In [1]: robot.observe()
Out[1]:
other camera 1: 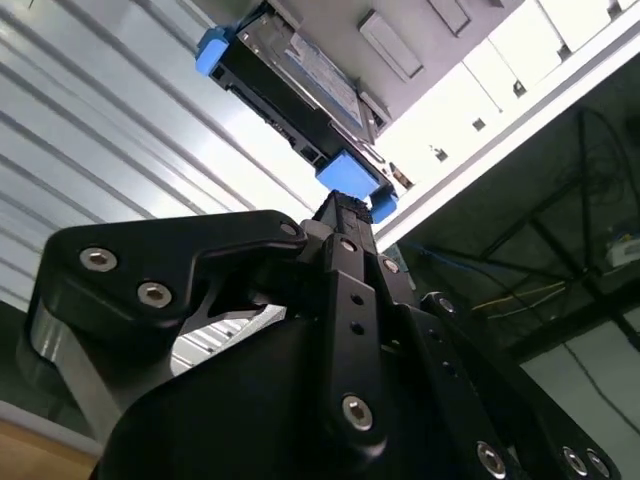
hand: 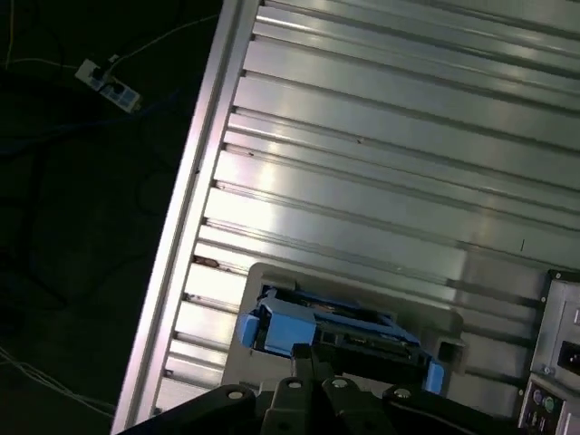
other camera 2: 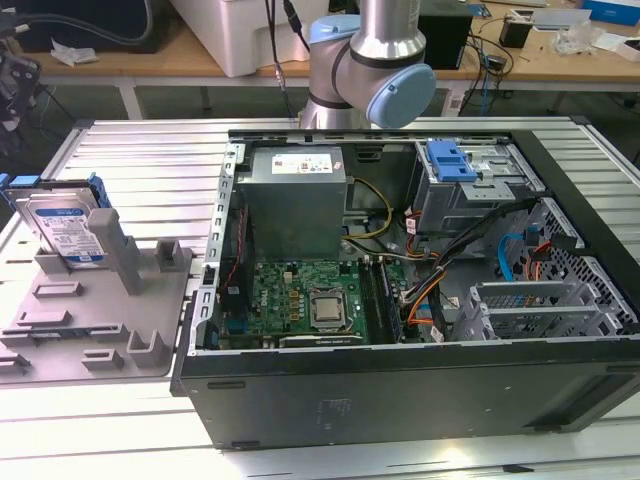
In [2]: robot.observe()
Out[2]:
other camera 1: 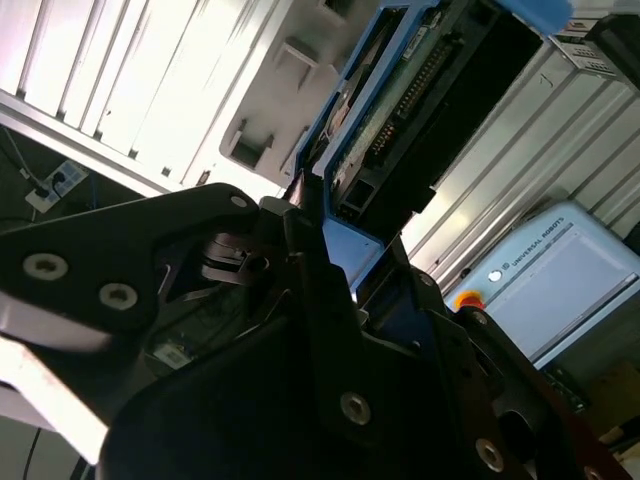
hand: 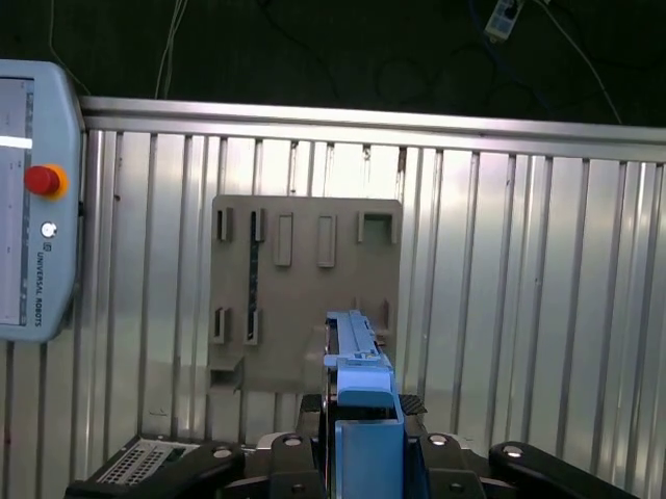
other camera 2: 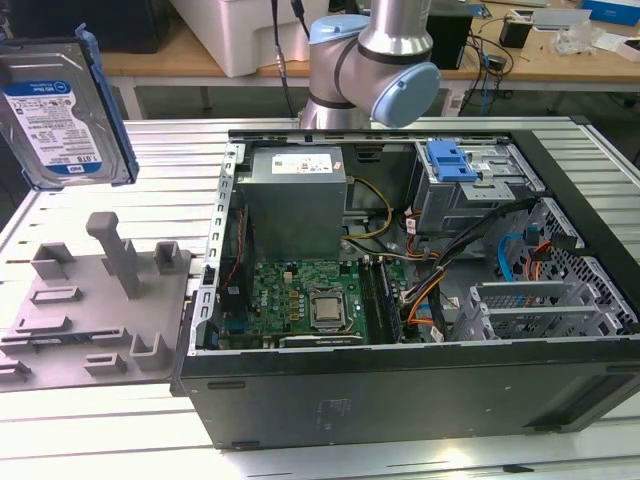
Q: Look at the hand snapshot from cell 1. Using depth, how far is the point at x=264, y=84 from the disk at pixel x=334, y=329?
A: 26.7 centimeters
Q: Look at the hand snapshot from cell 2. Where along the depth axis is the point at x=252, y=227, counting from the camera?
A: 42.9 centimeters
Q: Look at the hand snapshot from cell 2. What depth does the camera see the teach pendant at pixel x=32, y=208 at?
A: 42.6 centimeters
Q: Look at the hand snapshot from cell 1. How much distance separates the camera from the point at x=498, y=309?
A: 35.7 centimeters
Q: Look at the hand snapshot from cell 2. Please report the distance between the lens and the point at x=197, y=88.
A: 129.1 centimeters
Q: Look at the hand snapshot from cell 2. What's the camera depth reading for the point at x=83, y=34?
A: 130.8 centimeters
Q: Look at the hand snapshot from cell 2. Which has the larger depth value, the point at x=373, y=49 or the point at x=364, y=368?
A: the point at x=373, y=49
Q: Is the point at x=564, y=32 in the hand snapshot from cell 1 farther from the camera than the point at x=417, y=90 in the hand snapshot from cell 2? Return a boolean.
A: false
